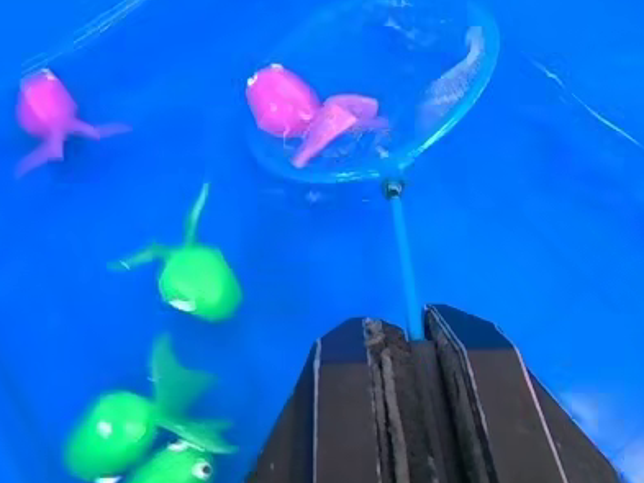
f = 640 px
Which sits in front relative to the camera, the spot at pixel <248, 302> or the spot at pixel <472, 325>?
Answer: The spot at pixel <472, 325>.
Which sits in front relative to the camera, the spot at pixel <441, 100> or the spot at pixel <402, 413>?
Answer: The spot at pixel <402, 413>.
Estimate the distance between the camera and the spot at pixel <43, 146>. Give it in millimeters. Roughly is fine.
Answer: Around 217 mm.
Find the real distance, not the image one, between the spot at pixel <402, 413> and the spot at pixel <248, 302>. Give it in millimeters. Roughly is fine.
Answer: Around 111 mm.
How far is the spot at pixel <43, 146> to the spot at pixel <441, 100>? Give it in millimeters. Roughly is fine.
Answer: Around 132 mm.
